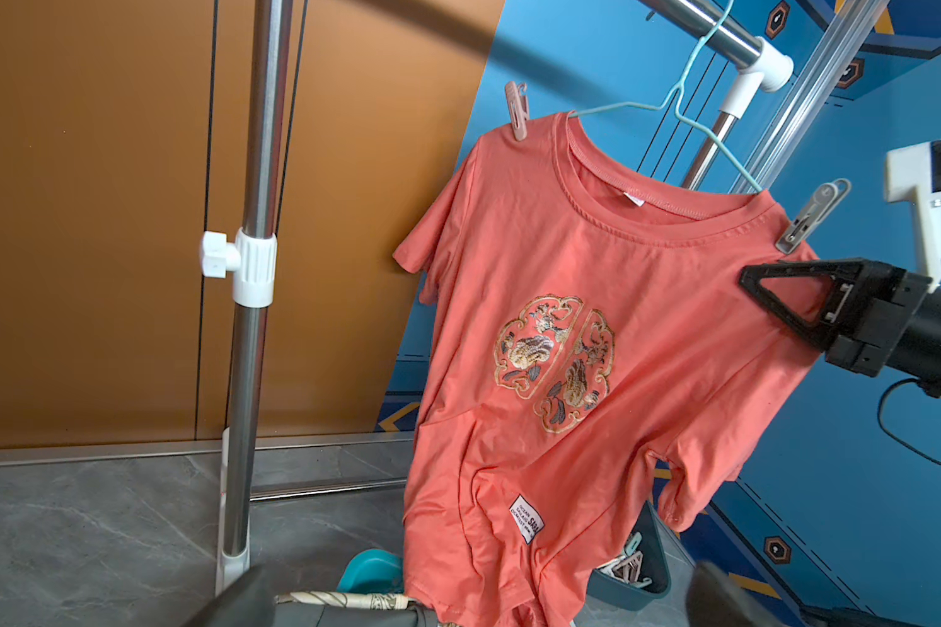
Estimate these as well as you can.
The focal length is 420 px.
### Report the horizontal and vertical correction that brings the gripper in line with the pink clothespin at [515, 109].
Right: 0.032 meters, then up: 0.095 meters.

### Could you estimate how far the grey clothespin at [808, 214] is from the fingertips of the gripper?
Approx. 0.380 meters.

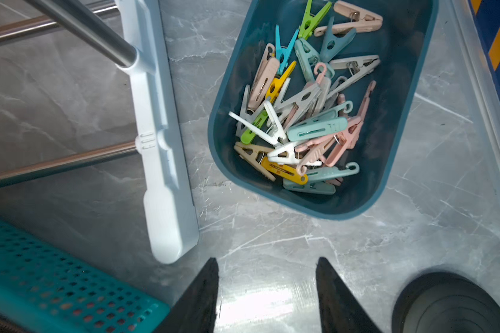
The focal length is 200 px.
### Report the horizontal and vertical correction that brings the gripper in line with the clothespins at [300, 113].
Right: 0.033 meters, then up: 0.030 meters.

